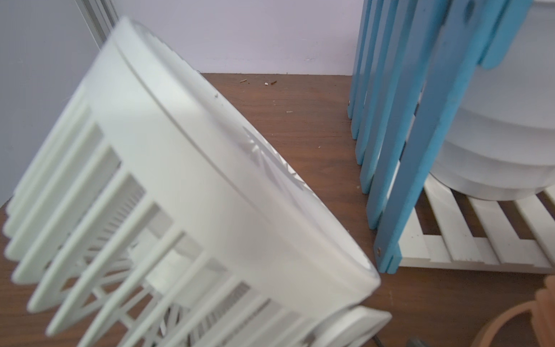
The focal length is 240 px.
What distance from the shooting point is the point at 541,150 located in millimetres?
149

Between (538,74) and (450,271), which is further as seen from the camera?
(450,271)

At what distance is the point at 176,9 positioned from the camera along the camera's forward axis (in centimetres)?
40.2

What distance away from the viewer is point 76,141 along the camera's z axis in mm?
63

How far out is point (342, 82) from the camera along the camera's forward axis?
0.41 meters

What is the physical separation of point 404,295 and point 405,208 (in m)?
0.06

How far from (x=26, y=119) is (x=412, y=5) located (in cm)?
40.0

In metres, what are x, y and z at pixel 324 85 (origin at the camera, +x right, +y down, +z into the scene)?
(0.077, -0.131, 0.404)

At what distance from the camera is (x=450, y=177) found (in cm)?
19.9

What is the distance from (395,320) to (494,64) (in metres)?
0.14

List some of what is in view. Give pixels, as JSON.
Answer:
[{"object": "small white fan", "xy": [200, 203]}]

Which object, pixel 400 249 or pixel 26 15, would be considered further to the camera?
pixel 26 15

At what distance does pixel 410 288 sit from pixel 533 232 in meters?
0.11

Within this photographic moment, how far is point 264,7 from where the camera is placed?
0.38 meters

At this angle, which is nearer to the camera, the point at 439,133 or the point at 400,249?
the point at 439,133

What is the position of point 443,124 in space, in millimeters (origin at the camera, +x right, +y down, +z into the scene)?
(77, -21, 111)

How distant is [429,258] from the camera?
164 mm

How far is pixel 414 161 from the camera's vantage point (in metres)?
0.13
